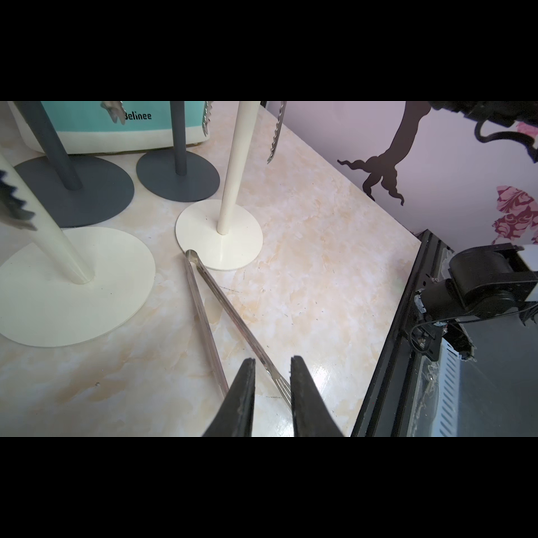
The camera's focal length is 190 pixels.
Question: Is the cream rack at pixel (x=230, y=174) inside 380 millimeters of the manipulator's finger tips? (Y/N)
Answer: Y

